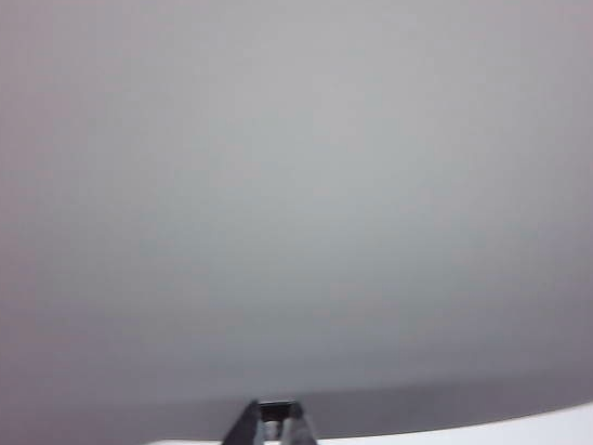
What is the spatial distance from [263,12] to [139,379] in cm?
64.1

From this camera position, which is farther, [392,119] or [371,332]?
[371,332]

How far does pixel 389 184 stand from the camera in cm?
79.3

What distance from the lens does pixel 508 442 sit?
543 millimetres

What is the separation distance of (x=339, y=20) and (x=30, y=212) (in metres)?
0.510

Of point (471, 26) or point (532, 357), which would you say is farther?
point (532, 357)

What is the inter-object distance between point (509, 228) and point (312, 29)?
19.35 inches

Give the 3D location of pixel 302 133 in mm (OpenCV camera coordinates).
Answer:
(9, -133, 733)

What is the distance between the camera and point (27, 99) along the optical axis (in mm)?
656

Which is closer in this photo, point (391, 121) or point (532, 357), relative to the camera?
point (391, 121)

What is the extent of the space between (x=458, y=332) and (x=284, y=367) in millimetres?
346

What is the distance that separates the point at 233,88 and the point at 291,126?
0.324 feet

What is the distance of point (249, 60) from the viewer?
67.7 cm

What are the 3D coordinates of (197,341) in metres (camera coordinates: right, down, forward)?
(-0.172, 0.207, 0.867)

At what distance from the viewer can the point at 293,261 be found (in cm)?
82.6

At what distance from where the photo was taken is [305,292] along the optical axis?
85.8 cm

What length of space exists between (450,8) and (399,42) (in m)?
0.086

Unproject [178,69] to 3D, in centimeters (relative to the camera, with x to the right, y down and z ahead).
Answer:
(-15.8, -20.4, 66.9)

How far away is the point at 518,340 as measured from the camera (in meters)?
0.982

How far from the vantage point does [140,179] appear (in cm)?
72.5

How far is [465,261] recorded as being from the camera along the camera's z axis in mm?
880
